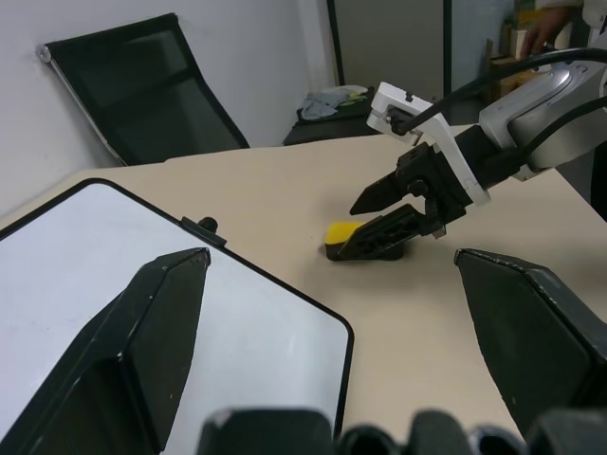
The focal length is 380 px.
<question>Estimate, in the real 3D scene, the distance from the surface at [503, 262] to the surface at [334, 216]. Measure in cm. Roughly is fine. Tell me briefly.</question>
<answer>The real-world distance between the surface at [503, 262] and the surface at [334, 216] is approximately 32 centimetres.</answer>
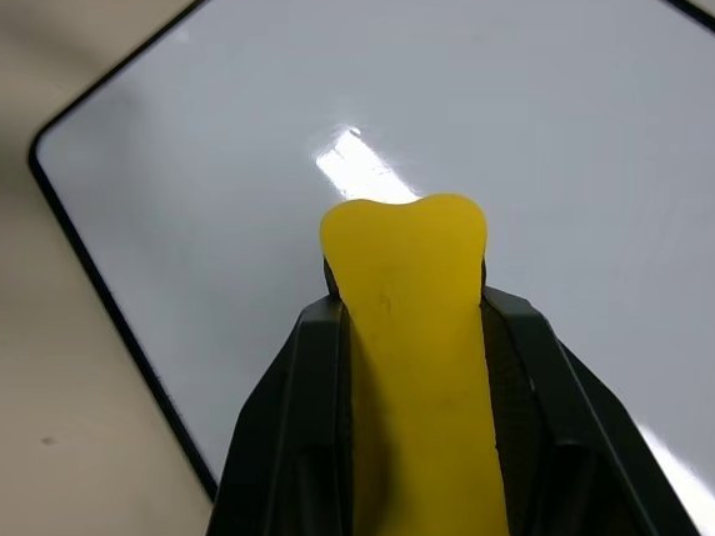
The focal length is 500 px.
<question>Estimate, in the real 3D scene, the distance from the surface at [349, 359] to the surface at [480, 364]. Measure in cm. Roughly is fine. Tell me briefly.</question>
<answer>The real-world distance between the surface at [349, 359] and the surface at [480, 364] is approximately 2 centimetres.</answer>
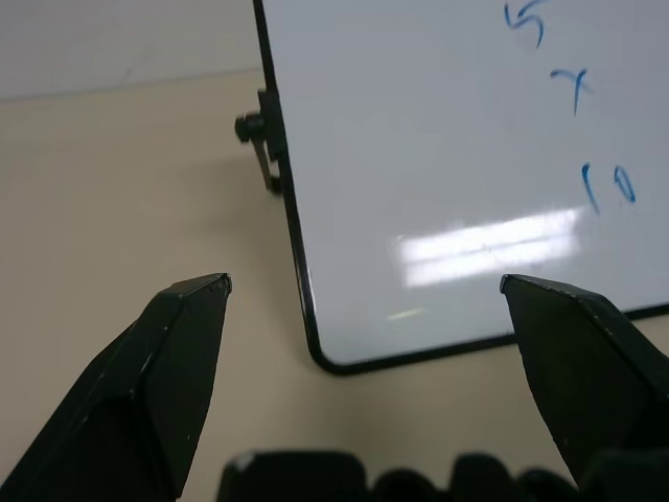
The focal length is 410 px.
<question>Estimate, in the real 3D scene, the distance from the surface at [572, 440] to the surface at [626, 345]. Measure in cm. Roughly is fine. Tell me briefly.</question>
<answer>The real-world distance between the surface at [572, 440] and the surface at [626, 345] is approximately 2 centimetres.</answer>
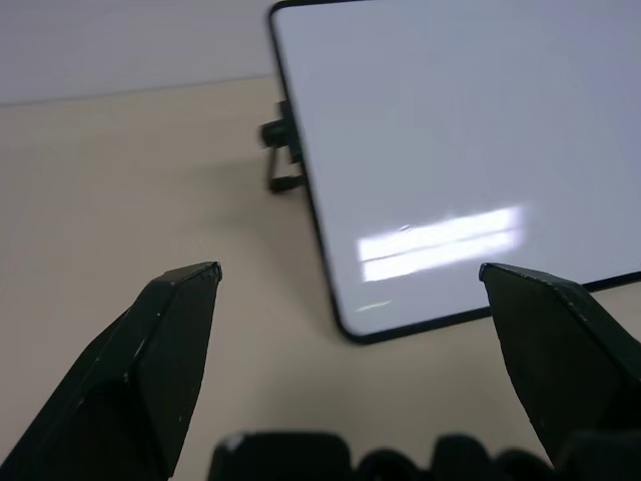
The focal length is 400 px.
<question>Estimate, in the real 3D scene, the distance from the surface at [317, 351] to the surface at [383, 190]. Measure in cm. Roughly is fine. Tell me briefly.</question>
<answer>The real-world distance between the surface at [317, 351] and the surface at [383, 190] is approximately 9 centimetres.</answer>
